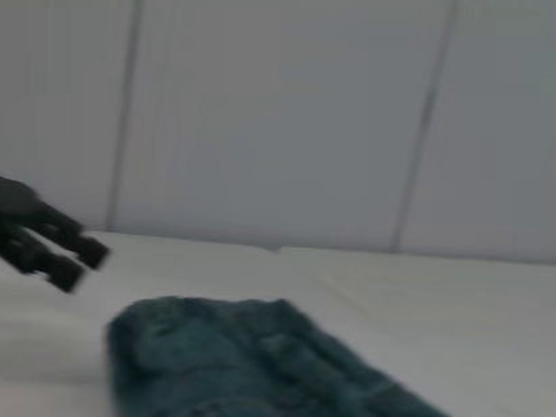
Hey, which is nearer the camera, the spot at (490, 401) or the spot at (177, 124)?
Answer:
spot at (490, 401)
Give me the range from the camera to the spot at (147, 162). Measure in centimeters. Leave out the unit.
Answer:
87
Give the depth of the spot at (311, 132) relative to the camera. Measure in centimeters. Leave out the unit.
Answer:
94
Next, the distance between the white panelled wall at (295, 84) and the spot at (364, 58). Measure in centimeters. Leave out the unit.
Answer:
9
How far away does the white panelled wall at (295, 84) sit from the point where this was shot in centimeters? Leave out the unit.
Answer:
91
